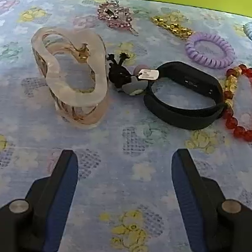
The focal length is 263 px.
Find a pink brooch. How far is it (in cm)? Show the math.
Pixel: (114, 14)
Edge pixels: (97, 11), (132, 18)
Apparent span = sqrt((132 - 97)^2 + (18 - 11)^2) = 36 px
Real span ≈ 4.0 cm
Depth = focal length * real span / apparent span = 263 * 4.0 / 36 = 29.2 cm
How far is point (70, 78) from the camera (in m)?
0.215
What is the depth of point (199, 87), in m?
0.213
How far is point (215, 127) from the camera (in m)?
0.199
